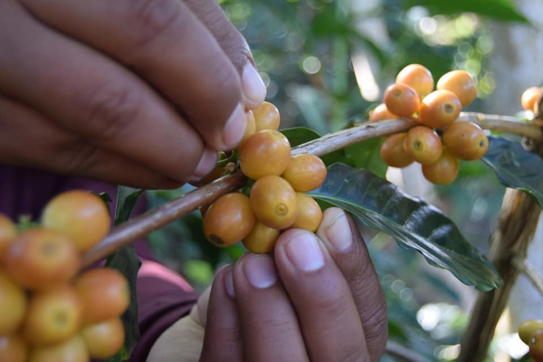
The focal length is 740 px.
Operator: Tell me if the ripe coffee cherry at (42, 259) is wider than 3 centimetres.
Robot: No
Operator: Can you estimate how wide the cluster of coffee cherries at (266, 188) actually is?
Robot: 3.8 centimetres
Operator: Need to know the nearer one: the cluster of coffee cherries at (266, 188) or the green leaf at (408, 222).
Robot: The cluster of coffee cherries
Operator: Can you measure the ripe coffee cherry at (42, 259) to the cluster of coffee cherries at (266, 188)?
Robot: 6.7 centimetres
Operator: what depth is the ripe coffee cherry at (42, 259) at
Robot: 15.4 centimetres
